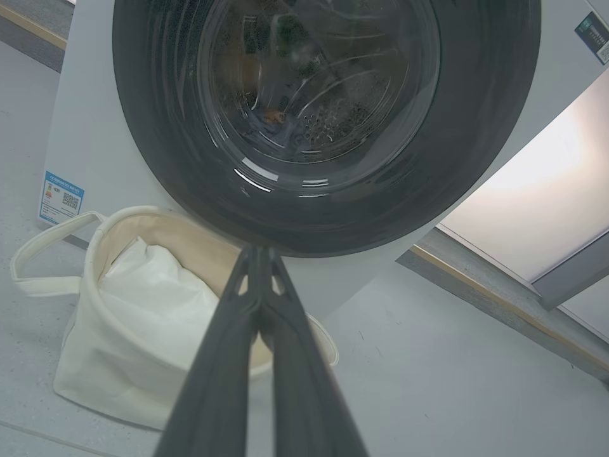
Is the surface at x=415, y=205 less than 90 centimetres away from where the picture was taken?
yes
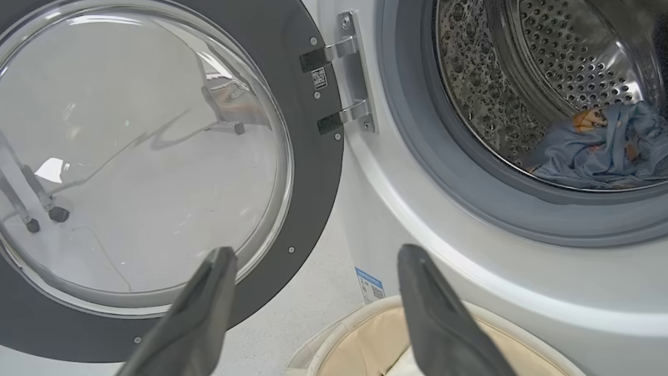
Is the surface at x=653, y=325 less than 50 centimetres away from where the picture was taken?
yes
